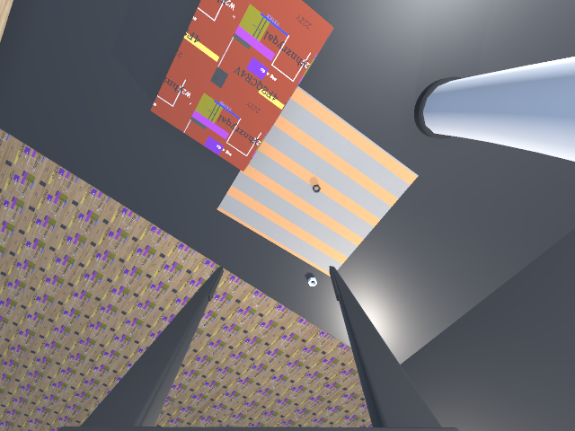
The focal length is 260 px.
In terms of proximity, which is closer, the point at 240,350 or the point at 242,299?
the point at 242,299

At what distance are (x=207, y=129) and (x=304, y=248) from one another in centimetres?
27.9

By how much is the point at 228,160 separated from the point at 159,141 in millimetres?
129

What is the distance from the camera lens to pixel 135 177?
47.0cm

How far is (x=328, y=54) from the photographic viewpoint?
0.399m

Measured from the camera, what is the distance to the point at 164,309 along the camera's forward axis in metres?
1.616

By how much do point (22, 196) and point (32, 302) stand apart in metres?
0.706

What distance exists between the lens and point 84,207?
1.380 meters

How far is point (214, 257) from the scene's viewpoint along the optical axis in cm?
52.8

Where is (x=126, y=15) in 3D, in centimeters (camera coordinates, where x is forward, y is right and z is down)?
(38.3, -23.8, -29.5)

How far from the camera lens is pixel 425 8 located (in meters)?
0.377

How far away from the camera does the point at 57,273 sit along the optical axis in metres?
1.529

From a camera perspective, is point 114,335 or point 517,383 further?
point 114,335

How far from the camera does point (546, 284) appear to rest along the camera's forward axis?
54.1 cm

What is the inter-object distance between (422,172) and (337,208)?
16.2 centimetres

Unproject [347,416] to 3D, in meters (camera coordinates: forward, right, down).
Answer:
(1.962, 0.451, 1.515)

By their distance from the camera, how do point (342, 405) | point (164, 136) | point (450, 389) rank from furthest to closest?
point (342, 405) → point (450, 389) → point (164, 136)

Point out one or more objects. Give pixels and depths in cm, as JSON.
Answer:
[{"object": "book", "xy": [239, 72], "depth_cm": 38.4}, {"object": "nut", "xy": [312, 279], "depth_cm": 53.5}]
